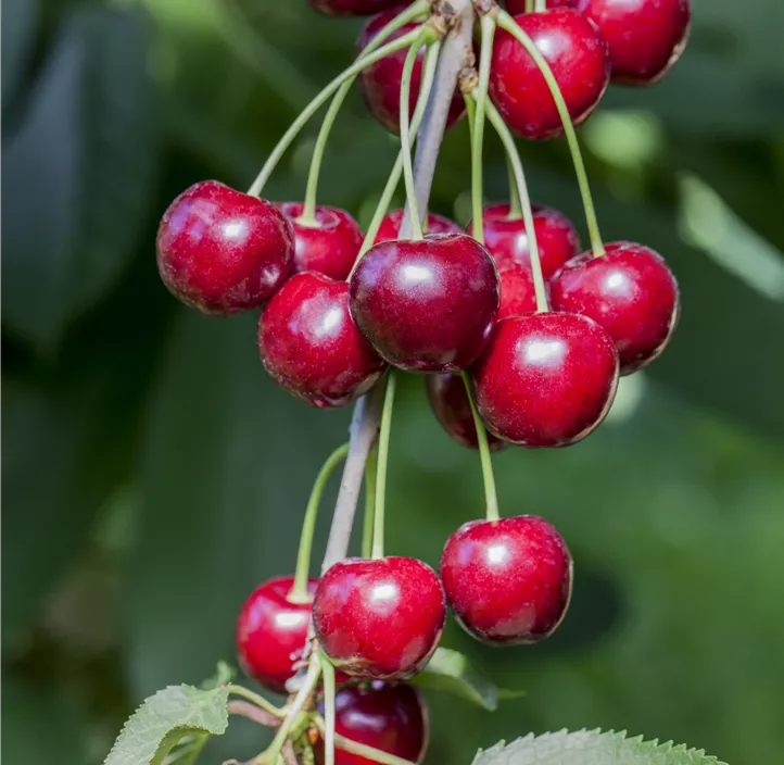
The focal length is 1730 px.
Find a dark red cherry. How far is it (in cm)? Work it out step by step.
Position in the image: (426, 301)
Endpoints: (350, 297), (497, 304)
Apparent size = √((497 − 350)² + (304 − 297)²) = 147 px
Real size ≈ 2.3 cm
Depth = focal length × real size ÷ apparent size = 1730 × 2.3 ÷ 147 = 27.1 cm
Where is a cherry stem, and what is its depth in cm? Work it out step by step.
Position in the image: (567, 127)
Endpoints: (506, 12), (604, 253)
Apparent size = √((604 − 506)² + (253 − 12)²) = 260 px
Real size ≈ 4.4 cm
Depth = focal length × real size ÷ apparent size = 1730 × 4.4 ÷ 260 = 29.3 cm
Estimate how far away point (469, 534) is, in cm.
28.9
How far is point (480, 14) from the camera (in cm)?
29.3
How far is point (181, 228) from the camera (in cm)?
29.2
